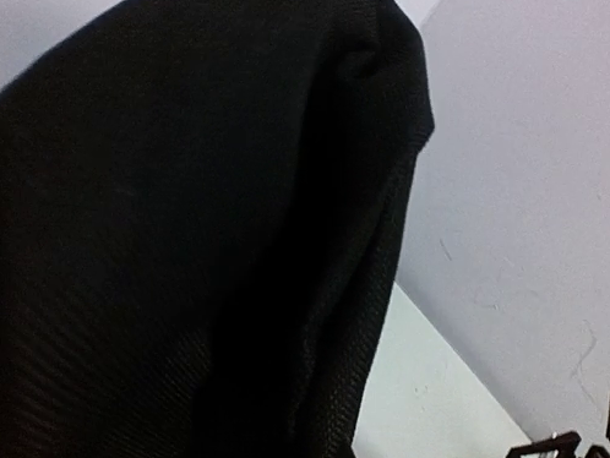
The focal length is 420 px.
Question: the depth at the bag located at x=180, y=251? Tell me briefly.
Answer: In this image, the depth of the bag located at x=180, y=251 is roughly 7.2 cm.

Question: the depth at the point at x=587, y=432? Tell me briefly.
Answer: In this image, the depth of the point at x=587, y=432 is roughly 61.3 cm.

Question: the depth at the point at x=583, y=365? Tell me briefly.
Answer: In this image, the depth of the point at x=583, y=365 is roughly 60.6 cm.

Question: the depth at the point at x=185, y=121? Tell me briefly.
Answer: In this image, the depth of the point at x=185, y=121 is roughly 6.9 cm.

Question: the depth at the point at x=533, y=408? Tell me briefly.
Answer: In this image, the depth of the point at x=533, y=408 is roughly 67.8 cm.

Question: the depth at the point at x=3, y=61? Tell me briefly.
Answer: In this image, the depth of the point at x=3, y=61 is roughly 26.6 cm.

